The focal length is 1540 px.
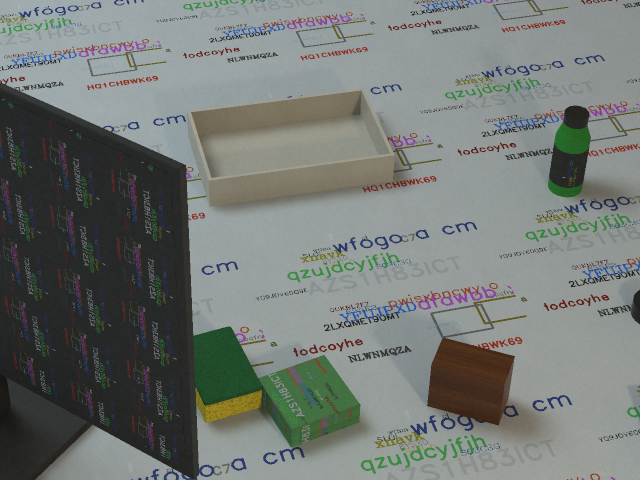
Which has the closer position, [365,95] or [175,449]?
[175,449]

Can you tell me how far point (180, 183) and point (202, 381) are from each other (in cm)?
46.6

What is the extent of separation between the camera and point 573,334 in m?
1.730

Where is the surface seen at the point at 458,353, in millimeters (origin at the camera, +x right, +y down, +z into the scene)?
(145, 119, 1610)

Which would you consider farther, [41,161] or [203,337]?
[203,337]

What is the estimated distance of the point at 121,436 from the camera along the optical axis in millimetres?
1454

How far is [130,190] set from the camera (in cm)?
123.2

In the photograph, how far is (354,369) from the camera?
5.513ft

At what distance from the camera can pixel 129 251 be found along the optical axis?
128.0 centimetres

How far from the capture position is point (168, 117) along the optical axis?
201.8 centimetres

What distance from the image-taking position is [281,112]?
1995 millimetres

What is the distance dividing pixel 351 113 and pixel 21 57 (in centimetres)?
46.7

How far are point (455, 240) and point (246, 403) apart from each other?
0.372 meters

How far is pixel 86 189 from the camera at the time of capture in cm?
126.5

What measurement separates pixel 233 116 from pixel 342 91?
146 millimetres

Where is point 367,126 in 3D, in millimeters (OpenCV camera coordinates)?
(62, -147, 1999)

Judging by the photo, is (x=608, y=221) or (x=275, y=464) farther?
(x=608, y=221)
